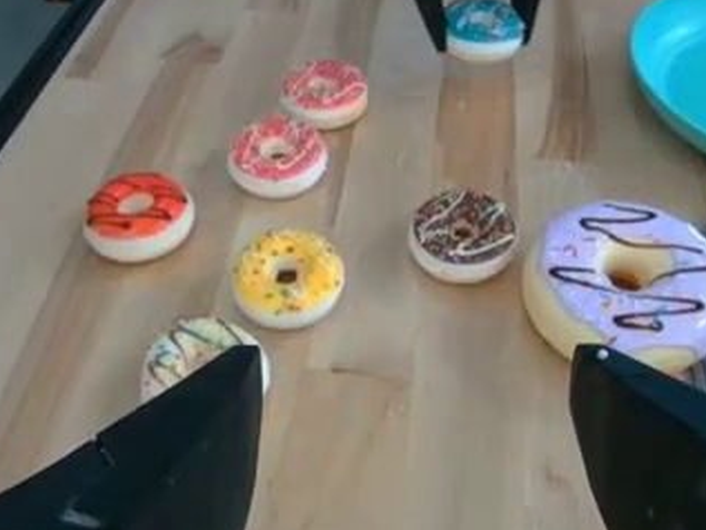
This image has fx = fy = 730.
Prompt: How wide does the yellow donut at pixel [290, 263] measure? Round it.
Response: roughly 5 cm

